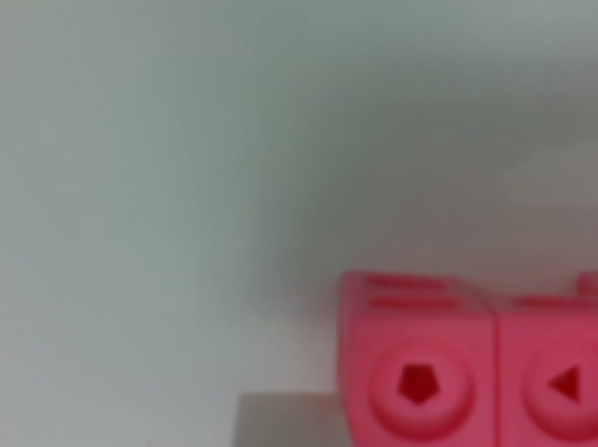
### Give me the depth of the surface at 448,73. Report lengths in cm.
Approximately 16.8 centimetres.

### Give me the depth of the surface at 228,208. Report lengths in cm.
Approximately 17.0 centimetres.

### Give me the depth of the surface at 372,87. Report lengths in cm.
Approximately 16.8 centimetres.

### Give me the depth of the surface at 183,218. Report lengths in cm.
Approximately 17.0 centimetres.

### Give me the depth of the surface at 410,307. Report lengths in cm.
Approximately 13.5 centimetres.

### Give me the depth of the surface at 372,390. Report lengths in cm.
Approximately 13.2 centimetres.

